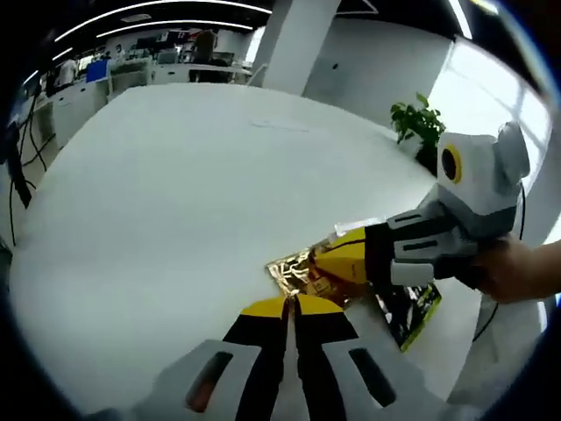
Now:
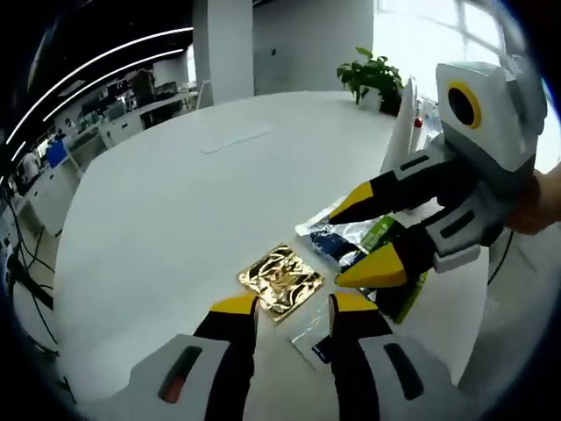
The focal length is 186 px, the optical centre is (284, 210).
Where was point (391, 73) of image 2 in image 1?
[438, 128]
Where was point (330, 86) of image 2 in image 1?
[378, 117]
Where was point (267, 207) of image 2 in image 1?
[305, 195]
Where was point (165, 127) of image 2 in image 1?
[211, 88]
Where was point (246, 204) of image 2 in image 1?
[284, 184]
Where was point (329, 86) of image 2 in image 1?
[377, 117]
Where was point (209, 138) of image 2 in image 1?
[258, 112]
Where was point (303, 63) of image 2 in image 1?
[358, 87]
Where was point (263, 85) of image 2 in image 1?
[312, 92]
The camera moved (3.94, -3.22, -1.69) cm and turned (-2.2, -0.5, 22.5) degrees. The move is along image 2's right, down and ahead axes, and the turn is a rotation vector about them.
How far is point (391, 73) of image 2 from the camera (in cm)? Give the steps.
Match in image 1: (438, 128)
Lens distortion: too large to triangulate
Estimated depth ≈ 61.6 cm
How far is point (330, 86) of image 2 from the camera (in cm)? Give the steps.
Match in image 1: (378, 117)
Lens distortion: too large to triangulate
Estimated depth ≈ 223.7 cm
